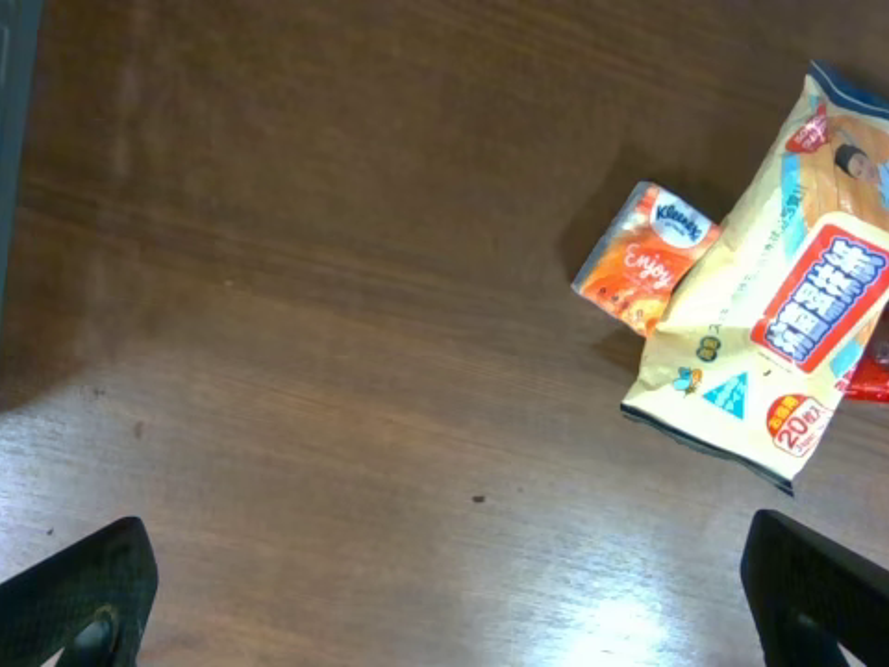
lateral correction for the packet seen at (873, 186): Right
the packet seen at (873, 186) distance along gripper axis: 24.6 cm
